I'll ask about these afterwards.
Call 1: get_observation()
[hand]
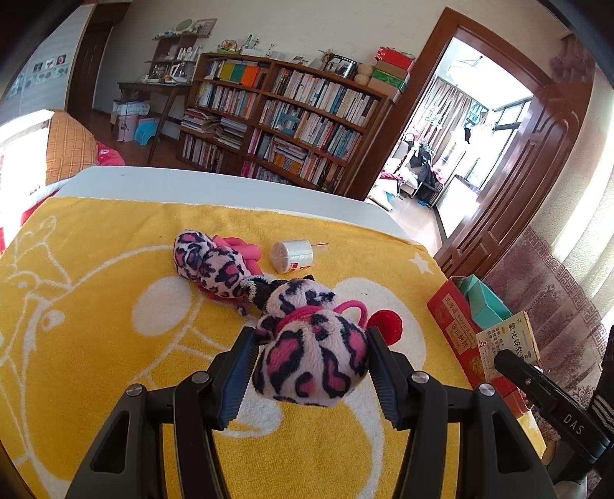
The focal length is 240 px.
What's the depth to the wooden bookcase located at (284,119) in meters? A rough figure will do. 1.4m
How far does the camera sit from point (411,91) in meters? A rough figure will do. 1.1m
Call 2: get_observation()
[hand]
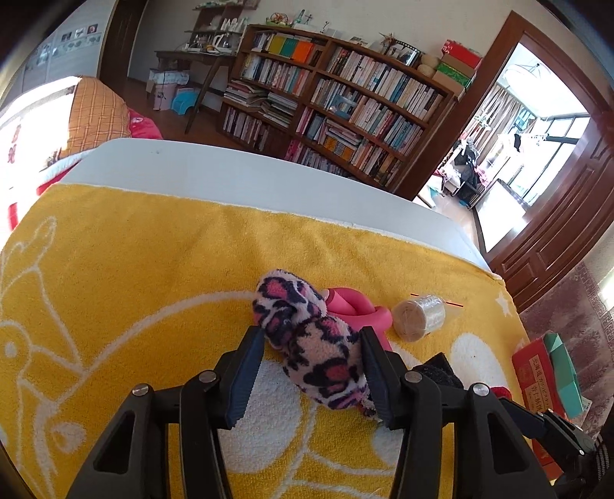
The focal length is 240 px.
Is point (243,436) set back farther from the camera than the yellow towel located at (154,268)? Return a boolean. false
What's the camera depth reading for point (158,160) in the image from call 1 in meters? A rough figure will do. 1.7m
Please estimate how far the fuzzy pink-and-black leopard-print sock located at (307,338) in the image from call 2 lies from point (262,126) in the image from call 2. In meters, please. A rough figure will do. 1.8m
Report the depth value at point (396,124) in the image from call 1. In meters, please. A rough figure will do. 1.2m
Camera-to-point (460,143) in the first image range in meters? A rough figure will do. 2.7m
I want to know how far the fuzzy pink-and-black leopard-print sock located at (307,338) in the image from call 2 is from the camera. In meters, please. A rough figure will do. 0.1m
